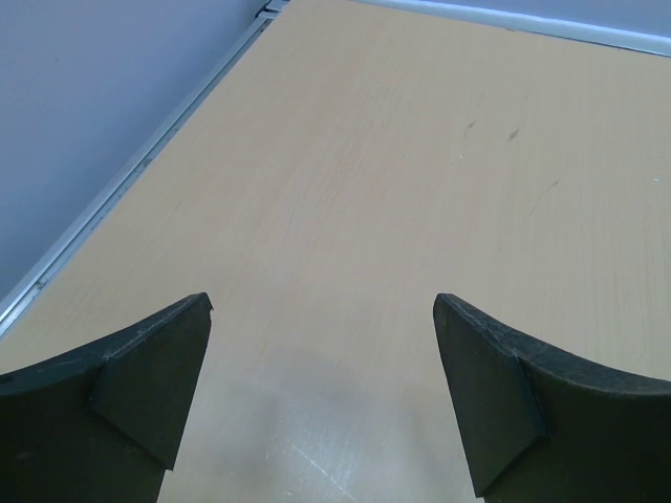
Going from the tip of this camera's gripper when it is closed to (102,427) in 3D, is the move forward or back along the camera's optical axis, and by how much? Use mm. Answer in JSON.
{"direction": "back", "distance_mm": 67}

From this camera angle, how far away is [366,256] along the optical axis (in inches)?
10.35

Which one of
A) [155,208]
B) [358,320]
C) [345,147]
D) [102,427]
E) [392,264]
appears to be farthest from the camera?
[345,147]

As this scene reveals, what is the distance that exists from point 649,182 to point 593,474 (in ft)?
1.006

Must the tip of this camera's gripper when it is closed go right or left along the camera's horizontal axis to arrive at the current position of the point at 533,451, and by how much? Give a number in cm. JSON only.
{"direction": "right", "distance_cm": 4.3}

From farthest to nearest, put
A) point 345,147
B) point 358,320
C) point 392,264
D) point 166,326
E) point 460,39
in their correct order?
point 460,39
point 345,147
point 392,264
point 358,320
point 166,326

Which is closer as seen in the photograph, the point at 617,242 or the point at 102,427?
the point at 102,427

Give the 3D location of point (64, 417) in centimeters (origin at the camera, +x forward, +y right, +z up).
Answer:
(7.1, -4.8, -2.8)

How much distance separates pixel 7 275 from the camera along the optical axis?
27.2 cm

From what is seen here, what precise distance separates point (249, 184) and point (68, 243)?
13.4 centimetres

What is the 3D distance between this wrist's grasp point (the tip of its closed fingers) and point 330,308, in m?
0.095

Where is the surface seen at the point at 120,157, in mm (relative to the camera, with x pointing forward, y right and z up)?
(336, -180, 82)

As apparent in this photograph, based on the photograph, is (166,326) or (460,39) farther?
(460,39)

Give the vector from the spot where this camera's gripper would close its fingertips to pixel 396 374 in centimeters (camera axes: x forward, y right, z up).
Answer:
(7.1, 3.7, -4.7)

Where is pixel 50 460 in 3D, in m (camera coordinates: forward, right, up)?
(0.068, -0.048, -0.034)

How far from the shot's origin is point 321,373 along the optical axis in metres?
0.222

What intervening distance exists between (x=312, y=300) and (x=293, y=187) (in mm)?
94

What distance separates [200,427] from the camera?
0.208 metres

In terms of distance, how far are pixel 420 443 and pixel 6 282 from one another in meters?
0.282

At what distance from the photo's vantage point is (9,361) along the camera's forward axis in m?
0.230

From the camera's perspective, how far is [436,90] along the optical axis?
1.168 feet

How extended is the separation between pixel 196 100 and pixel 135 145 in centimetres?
6.7

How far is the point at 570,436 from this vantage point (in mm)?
65

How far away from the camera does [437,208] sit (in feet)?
0.931

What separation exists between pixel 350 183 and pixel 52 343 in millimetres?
212

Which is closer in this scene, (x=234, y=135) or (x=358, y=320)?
(x=358, y=320)

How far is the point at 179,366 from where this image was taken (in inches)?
4.81
